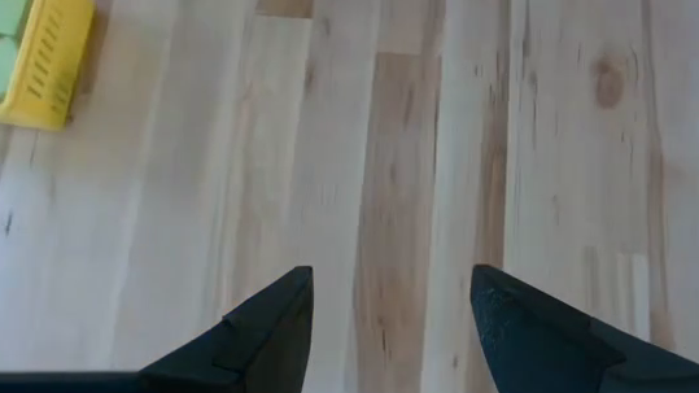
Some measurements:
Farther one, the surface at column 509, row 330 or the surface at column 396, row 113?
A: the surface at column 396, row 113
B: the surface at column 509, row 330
A

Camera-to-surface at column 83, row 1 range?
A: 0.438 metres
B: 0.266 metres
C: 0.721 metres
B

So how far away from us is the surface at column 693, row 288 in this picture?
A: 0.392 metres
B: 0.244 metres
B

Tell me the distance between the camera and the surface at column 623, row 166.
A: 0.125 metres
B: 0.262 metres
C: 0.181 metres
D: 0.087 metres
B

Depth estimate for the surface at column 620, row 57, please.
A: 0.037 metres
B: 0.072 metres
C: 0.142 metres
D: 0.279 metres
D

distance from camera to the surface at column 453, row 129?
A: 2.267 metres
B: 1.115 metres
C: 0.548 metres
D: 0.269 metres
D

